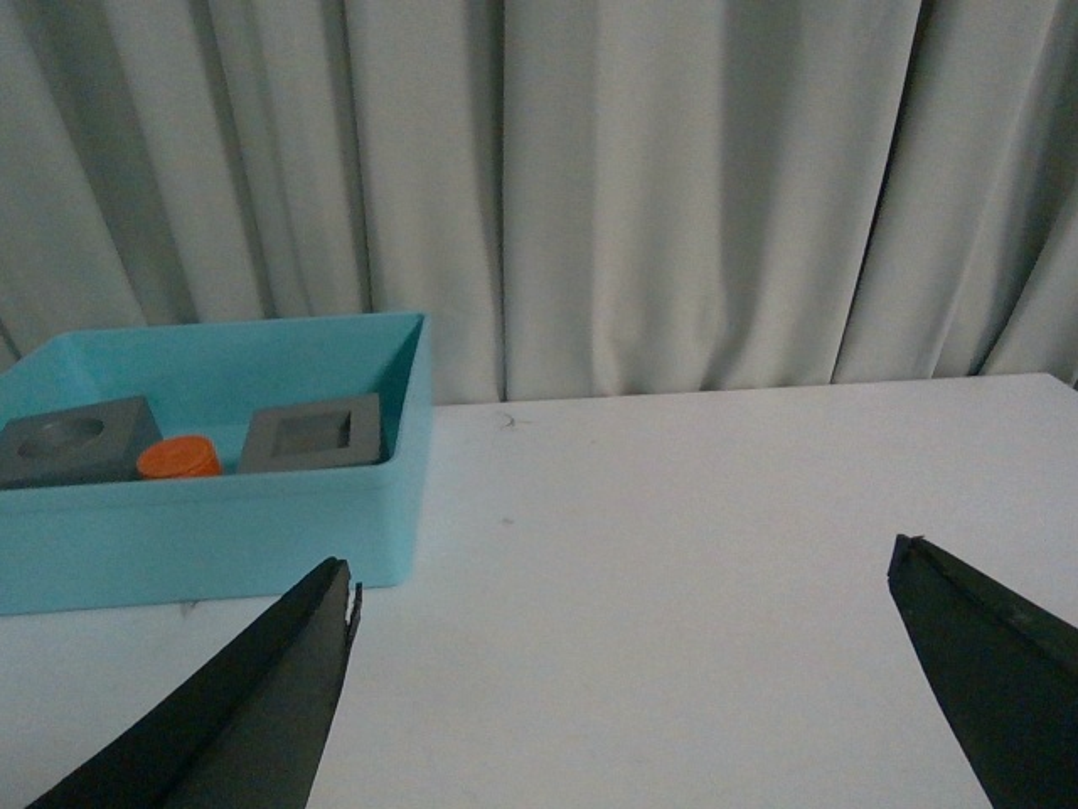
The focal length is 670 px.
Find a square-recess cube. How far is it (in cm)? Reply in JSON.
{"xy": [327, 433], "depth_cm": 46.4}
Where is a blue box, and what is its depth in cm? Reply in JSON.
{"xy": [91, 546], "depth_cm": 40.4}
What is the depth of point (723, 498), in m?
0.52
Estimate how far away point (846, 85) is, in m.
0.51
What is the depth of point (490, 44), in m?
0.49
